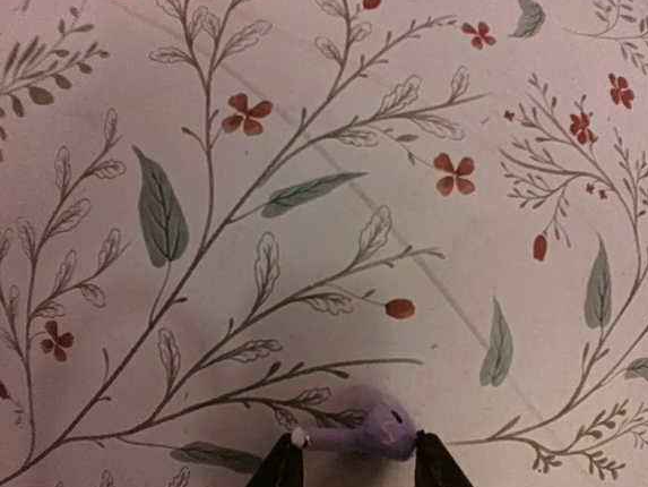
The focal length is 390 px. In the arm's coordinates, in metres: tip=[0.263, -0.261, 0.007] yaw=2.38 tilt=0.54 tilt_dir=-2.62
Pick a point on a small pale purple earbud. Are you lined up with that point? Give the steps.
Small pale purple earbud: pixel (388, 432)
Where the gripper would land: (357, 443)
Gap right in the picture ≈ 0.009 m
Gap up in the picture ≈ 0.004 m
Picture right, in the arm's axes = (cos(yaw), sin(yaw)) = (cos(2.38), sin(2.38)) = (-0.724, 0.690)
Picture up, in the arm's axes = (-sin(yaw), cos(yaw)) = (-0.690, -0.724)
Move = gap right × picture right + gap up × picture up = 0.009 × (-0.724, 0.690) + 0.004 × (-0.690, -0.724) = (-0.009, 0.003) m
Goal = tip + move = (0.263, -0.261) + (-0.009, 0.003) = (0.254, -0.258) m
Length of the move = √((-0.009)² + 0.003²) = 0.009 m
Lined up (within 0.02 m)? 0.009 < 0.02, so yes
